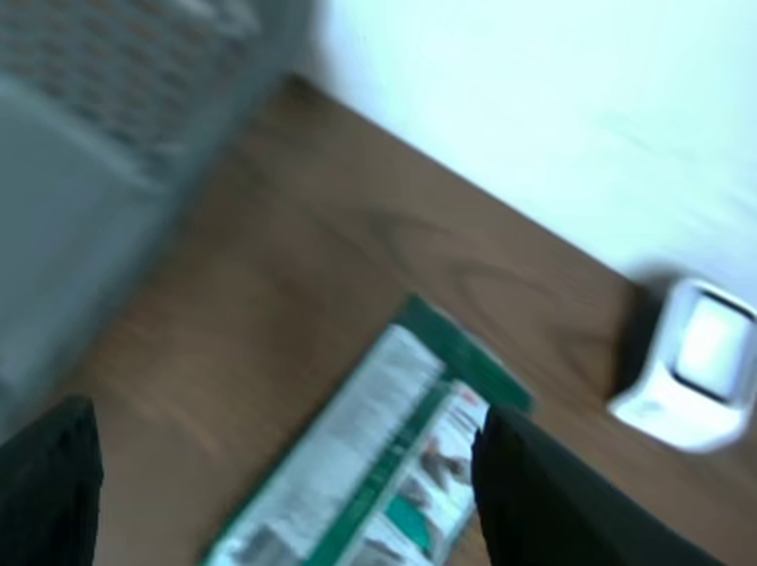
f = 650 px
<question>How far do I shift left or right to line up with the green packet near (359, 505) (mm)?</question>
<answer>right 45</answer>
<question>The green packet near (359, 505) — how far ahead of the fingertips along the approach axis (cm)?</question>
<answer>24.8</answer>
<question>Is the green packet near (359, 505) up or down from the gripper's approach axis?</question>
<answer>down</answer>
